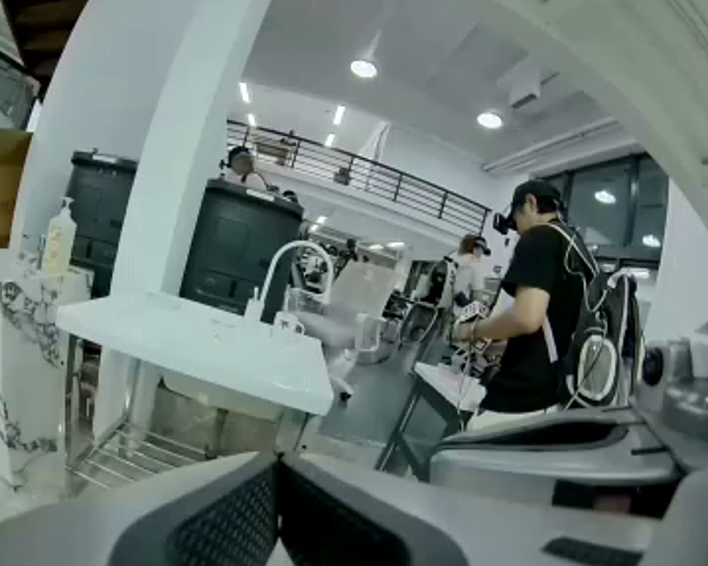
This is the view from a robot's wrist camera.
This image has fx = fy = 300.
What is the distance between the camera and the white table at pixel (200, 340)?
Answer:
Around 68.6 cm.
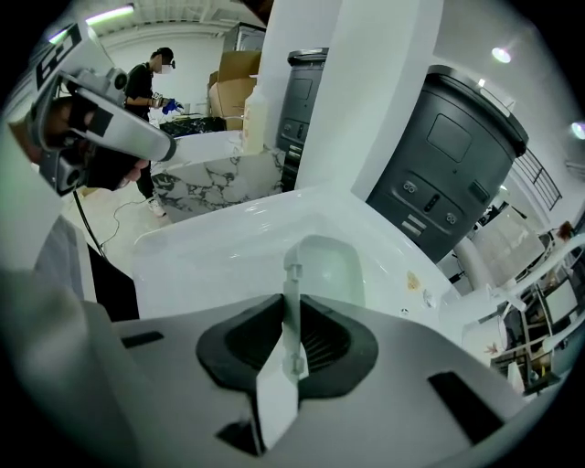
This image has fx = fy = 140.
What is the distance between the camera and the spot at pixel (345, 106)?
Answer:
Around 26.4 cm.
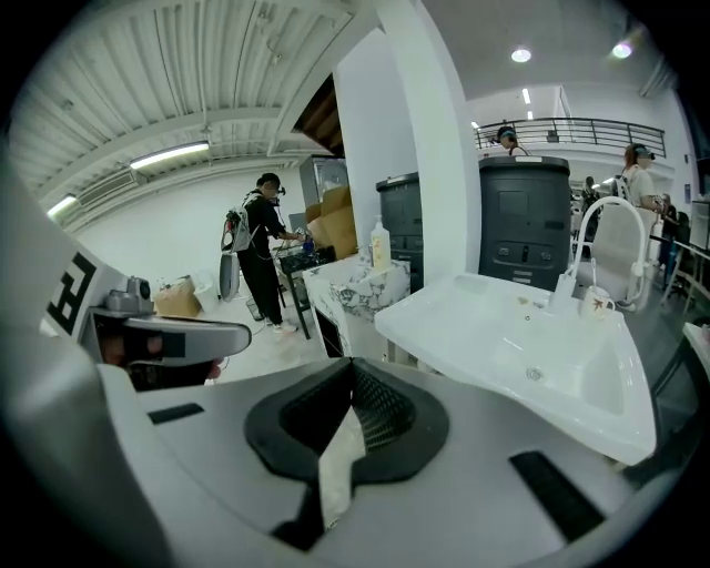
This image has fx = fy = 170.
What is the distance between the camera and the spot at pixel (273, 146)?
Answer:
Around 232.5 cm.
